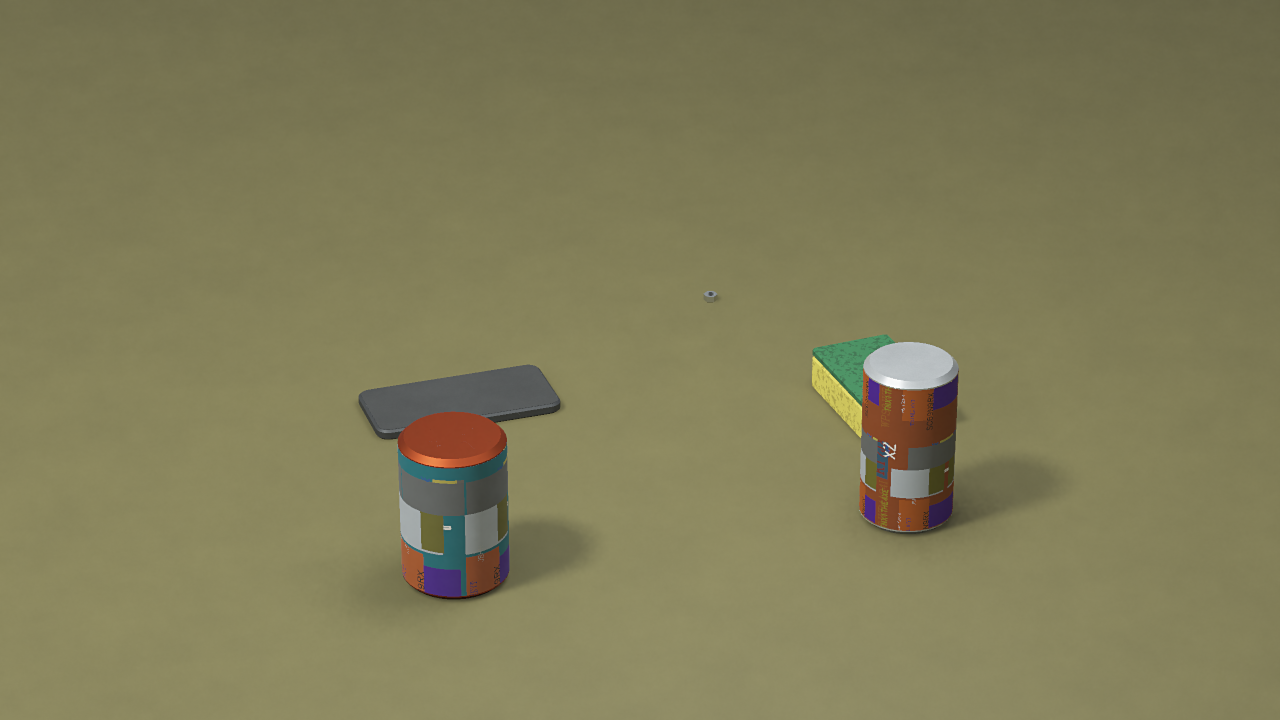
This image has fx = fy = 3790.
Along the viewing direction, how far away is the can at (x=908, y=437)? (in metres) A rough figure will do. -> 2.6
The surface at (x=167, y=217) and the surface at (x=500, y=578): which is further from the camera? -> surface at (x=167, y=217)
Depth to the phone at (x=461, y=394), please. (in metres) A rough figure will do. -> 2.8
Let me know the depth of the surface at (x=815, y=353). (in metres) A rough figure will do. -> 2.8
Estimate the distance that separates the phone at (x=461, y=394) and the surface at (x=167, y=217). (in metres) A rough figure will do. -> 0.4
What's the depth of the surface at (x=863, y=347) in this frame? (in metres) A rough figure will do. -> 2.8
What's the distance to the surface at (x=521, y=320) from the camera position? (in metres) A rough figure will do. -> 2.9
